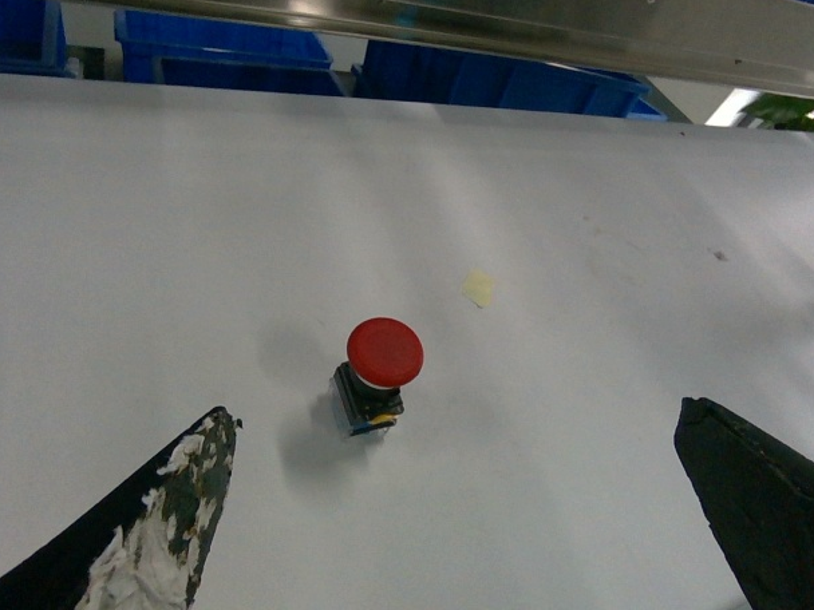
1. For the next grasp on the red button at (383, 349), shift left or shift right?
Going by the photo, left.
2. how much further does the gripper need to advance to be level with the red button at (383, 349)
The red button at (383, 349) is 14.0 cm ahead.
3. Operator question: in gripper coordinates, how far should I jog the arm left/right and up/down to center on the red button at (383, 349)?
Go 2.4 cm to the left and 8.4 cm down.
